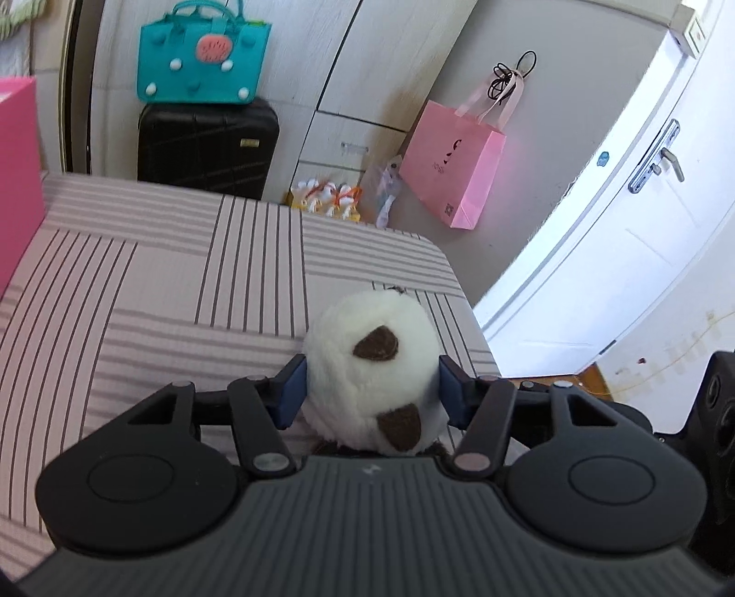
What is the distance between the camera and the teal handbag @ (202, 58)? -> approx. 21.3 inches
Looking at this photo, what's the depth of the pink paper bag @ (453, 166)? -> approx. 31.2 inches
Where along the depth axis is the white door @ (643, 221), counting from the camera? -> approx. 26.7 inches
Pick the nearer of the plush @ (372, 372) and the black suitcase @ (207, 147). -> the plush
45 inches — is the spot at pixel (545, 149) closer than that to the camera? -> yes
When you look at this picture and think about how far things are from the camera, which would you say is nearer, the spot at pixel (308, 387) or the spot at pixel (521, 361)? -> the spot at pixel (308, 387)
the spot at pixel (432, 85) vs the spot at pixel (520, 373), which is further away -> the spot at pixel (520, 373)
